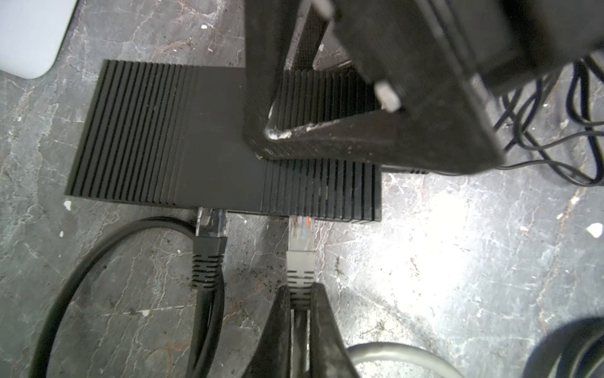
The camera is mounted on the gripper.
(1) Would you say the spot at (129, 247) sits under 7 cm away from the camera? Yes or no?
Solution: no
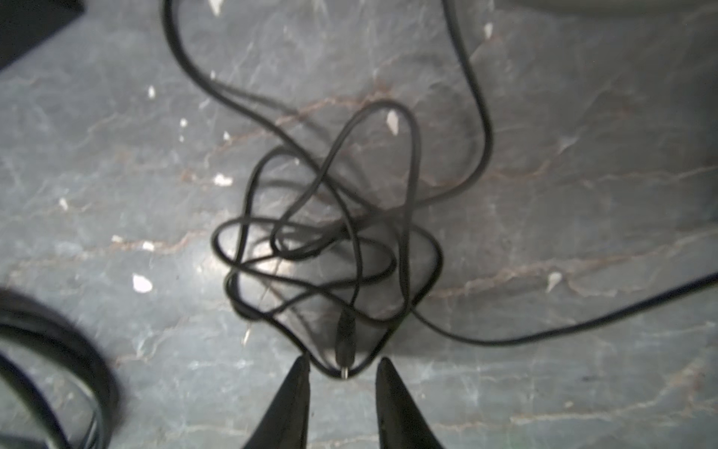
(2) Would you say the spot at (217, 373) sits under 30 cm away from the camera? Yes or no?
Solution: yes
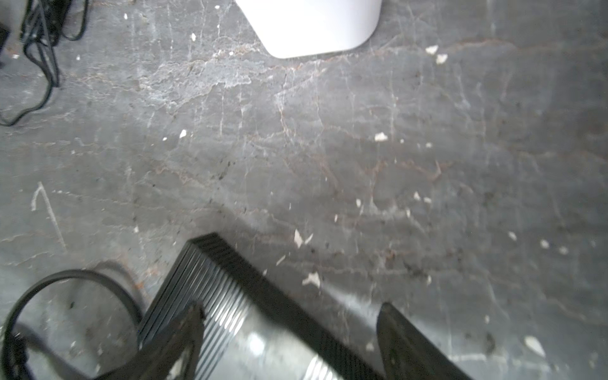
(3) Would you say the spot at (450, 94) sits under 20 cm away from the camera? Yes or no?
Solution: yes
